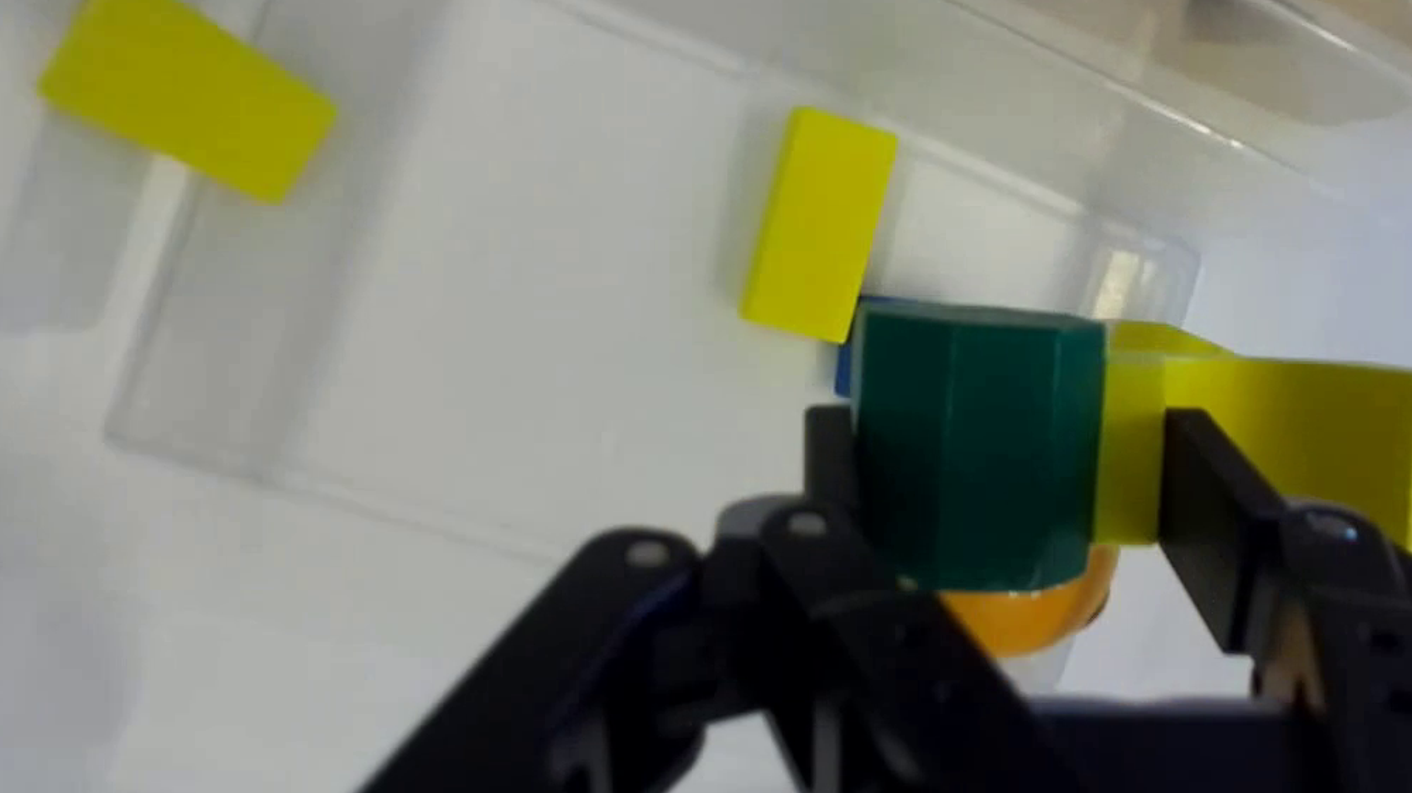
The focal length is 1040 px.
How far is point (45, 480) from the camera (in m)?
0.252
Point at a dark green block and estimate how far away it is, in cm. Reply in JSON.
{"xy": [982, 445], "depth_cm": 14.9}
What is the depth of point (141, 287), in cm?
25.4
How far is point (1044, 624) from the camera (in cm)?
29.2
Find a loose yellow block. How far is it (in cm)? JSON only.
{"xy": [819, 225], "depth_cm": 28.2}
